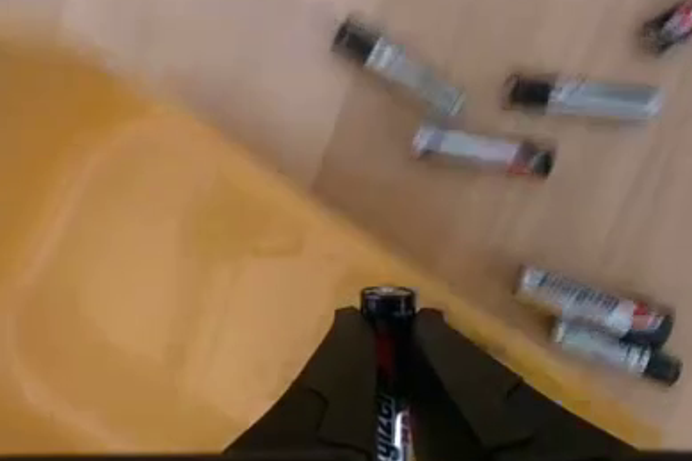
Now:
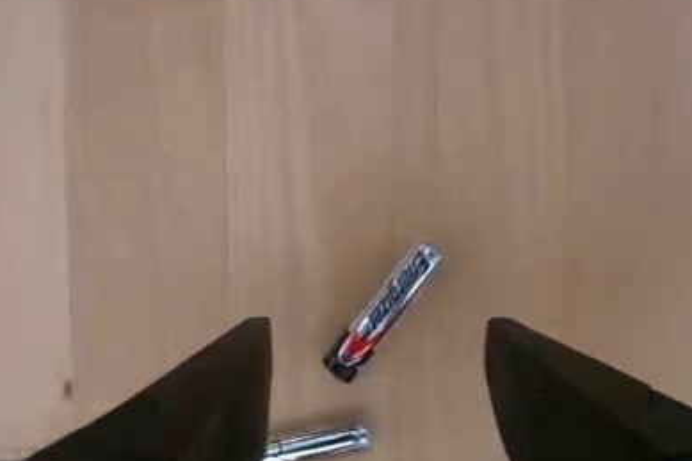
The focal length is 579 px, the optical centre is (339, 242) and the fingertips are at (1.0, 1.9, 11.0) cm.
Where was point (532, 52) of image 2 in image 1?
out of view
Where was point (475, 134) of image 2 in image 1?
out of view
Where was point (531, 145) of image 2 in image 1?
out of view
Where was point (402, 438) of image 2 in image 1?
[667, 128]
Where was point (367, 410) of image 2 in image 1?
[657, 88]
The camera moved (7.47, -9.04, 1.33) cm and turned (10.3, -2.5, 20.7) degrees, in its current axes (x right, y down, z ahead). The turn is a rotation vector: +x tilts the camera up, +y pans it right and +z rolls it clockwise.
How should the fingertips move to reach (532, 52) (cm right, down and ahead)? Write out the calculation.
Same point in image 1: out of view, so can't triangulate
Depth by eye ≈ 15.1 cm
Right of the camera = (x − centre x) × depth / focal length = (532 − 339) × 15.1 / 579 = 5.0 cm
Down from the camera = (y − centre y) × depth / focal length = (52 − 242) × 15.1 / 579 = -5.0 cm
Offset = (right, down, depth) − fingertips = (5.0, -5.0, 15.1) − (1.0, 1.9, 11.0) = (4.0, -6.9, 4.1) cm
Is that point where the fingertips would close? no
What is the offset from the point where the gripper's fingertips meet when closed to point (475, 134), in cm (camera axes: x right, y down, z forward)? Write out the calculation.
Same point in image 1: out of view, so can't triangulate
Depth by eye ≈ 15.3 cm
Right of the camera = (x − centre x) × depth / focal length = (475 − 339) × 15.3 / 579 = 3.6 cm
Down from the camera = (y − centre y) × depth / focal length = (134 − 242) × 15.3 / 579 = -2.9 cm
Offset = (right, down, depth) − fingertips = (3.6, -2.9, 15.3) − (1.0, 1.9, 11.0) = (2.6, -4.8, 4.3) cm
Is that point where the fingertips would close? no
